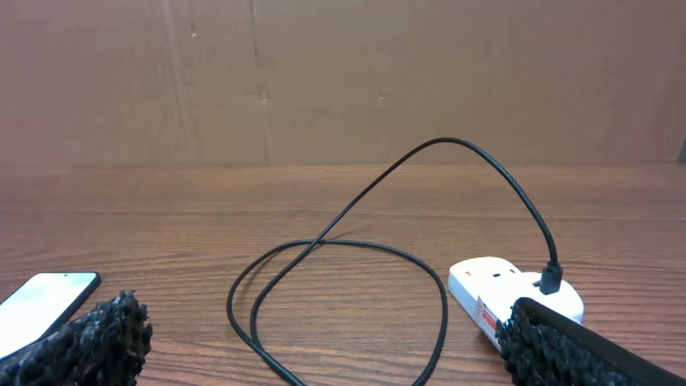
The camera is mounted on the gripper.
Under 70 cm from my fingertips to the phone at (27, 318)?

yes

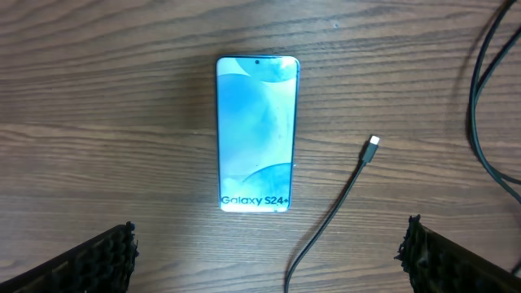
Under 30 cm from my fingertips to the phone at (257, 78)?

yes

